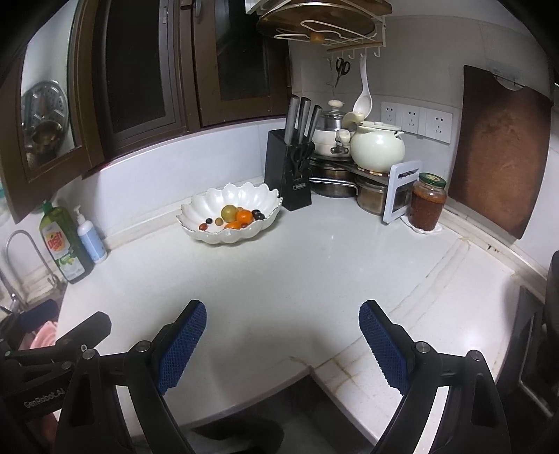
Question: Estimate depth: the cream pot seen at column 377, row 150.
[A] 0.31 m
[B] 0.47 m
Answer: [B]

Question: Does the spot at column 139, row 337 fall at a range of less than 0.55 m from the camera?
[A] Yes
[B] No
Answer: [A]

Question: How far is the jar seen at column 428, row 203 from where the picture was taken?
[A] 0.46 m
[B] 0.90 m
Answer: [A]

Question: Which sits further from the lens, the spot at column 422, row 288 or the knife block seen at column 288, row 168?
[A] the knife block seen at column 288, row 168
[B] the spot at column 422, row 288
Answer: [A]

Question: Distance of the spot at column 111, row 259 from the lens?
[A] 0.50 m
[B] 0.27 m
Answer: [A]

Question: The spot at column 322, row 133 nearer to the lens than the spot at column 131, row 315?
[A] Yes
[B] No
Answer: [B]

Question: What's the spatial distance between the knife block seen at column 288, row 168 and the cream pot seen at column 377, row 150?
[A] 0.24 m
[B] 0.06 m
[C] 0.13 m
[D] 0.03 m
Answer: [A]

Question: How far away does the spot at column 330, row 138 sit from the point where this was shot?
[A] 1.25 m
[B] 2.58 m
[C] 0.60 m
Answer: [C]

